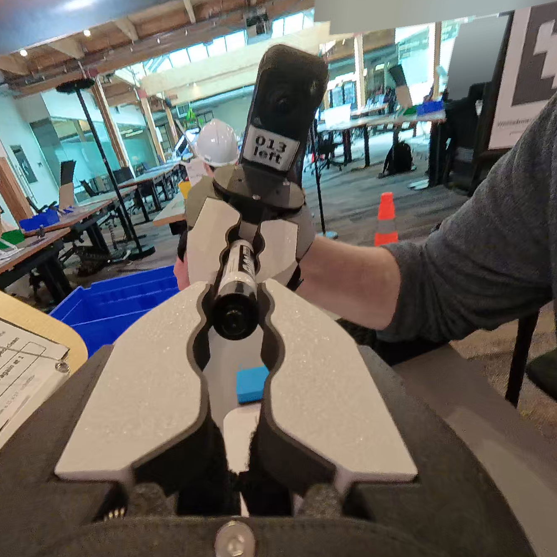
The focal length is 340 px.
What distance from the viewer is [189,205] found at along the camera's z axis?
0.745 ft

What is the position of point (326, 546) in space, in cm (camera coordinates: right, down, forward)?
(0.7, 3.9, 4.6)

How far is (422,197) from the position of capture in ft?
12.457

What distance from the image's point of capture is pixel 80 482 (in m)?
0.053

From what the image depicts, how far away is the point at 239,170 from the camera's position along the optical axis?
27.6 centimetres

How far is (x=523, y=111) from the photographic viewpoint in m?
0.711

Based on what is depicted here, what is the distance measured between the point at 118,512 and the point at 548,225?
398 mm

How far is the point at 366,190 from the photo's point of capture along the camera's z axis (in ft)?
15.496

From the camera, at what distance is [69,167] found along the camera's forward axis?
326.7 centimetres

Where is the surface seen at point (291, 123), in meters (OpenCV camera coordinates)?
(0.005, -0.106, 0.252)

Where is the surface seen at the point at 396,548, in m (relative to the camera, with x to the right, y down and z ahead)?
(0.017, 0.040, 0.047)

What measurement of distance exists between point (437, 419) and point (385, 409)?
0.035 feet

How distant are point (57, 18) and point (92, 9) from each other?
15.54 inches

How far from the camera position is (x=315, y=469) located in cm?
6.3

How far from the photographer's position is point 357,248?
1.365ft
